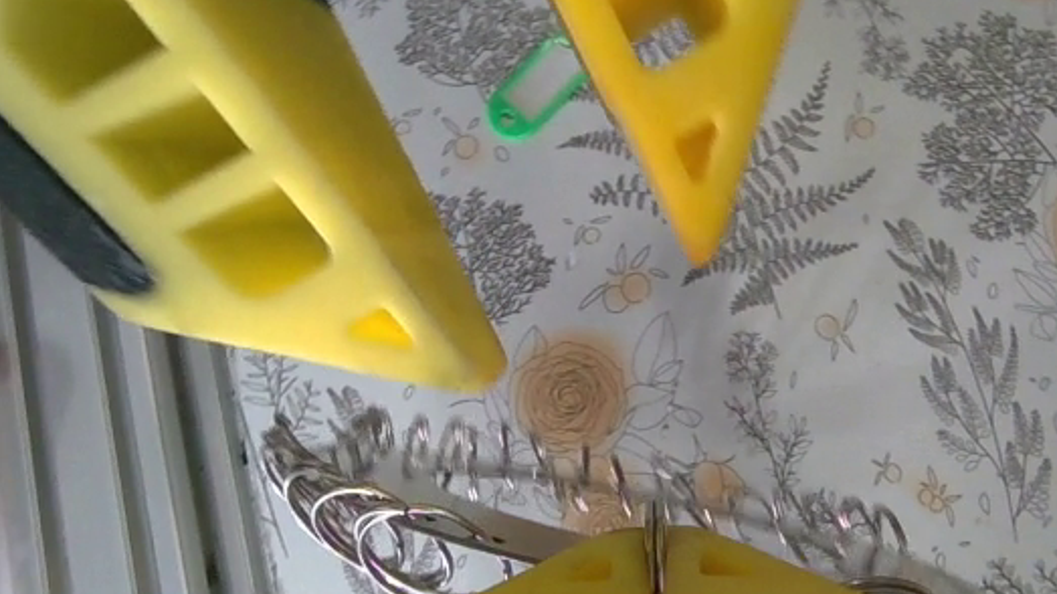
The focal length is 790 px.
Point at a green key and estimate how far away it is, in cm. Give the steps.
Location: (532, 93)
Edge pixels: (515, 67), (556, 112)
Size in pixels = sqrt((556 - 515)**2 + (112 - 67)**2) = 61 px
Real size ~ 2.4 cm
Distance from the camera = focal length * real size / size in pixels = 790 * 2.4 / 61 = 31.1 cm
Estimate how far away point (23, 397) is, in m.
0.28
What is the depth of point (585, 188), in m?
0.28
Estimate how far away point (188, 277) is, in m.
0.08
